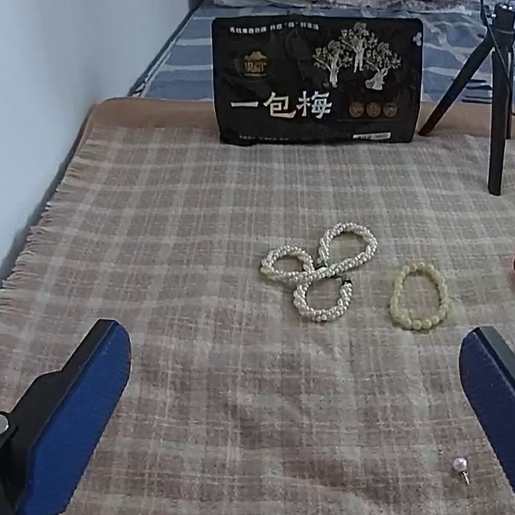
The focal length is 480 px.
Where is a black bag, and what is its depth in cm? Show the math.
Pixel: (318, 81)
Opposite edges: (213, 81), (421, 77)
Span in the image = √((421 - 213)² + (81 - 77)²) = 208 px
True span ≈ 23.6 cm
Distance = focal length · true span / span in the image = 480 · 23.6 / 208 = 54.5 cm
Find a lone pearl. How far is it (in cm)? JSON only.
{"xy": [461, 465], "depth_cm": 24.7}
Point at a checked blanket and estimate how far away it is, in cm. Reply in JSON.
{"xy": [173, 216], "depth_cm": 43.8}
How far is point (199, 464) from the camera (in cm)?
25.1
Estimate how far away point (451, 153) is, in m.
0.543
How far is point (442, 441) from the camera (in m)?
0.264
